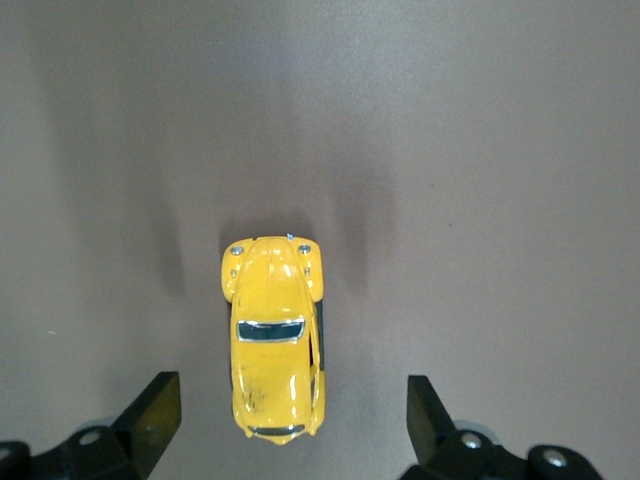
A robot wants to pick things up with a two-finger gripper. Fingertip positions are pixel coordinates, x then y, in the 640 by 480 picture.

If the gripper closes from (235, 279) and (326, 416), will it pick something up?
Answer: No

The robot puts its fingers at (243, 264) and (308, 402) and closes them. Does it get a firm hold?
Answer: No

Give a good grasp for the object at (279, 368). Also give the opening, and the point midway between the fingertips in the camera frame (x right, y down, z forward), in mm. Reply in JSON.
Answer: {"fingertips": [[215, 338], [339, 333]], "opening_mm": 62, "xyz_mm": [-22, 47, 194]}

